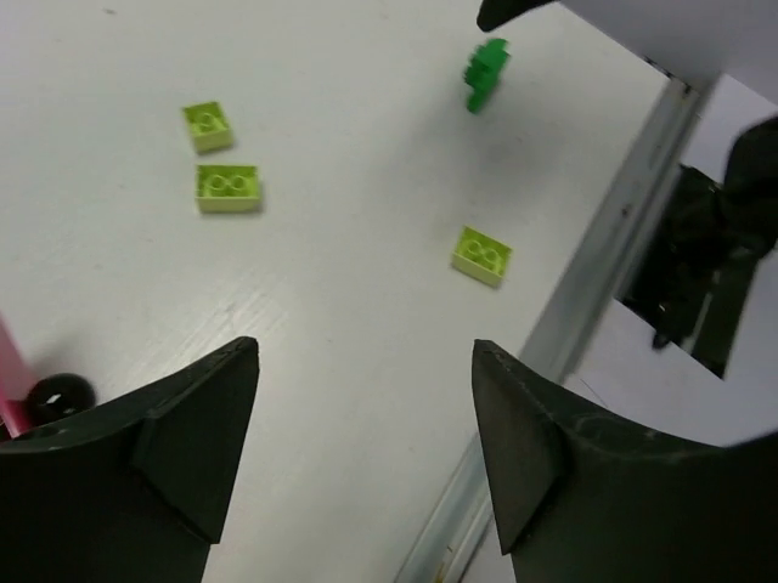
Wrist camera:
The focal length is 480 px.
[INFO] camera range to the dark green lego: 47 cm
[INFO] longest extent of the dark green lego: 8 cm
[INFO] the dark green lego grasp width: 3 cm
